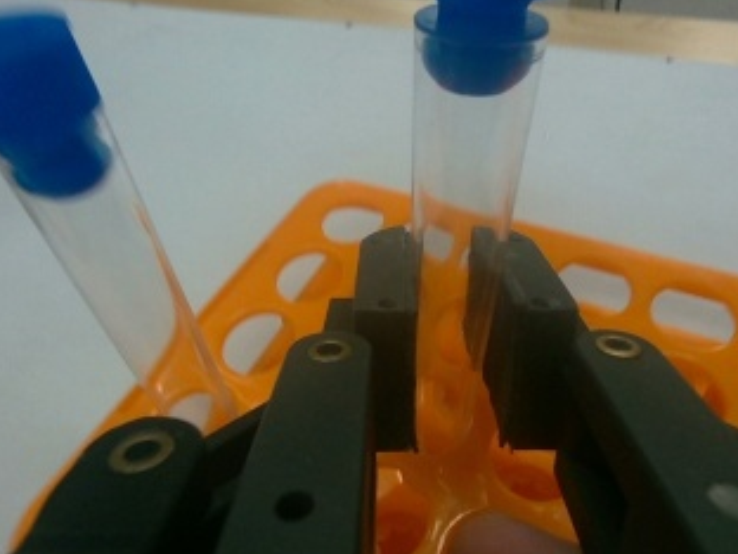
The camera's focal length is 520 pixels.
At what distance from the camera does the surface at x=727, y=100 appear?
23.8 cm
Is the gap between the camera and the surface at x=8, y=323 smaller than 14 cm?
Nope
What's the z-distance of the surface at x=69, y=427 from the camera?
17.5 cm
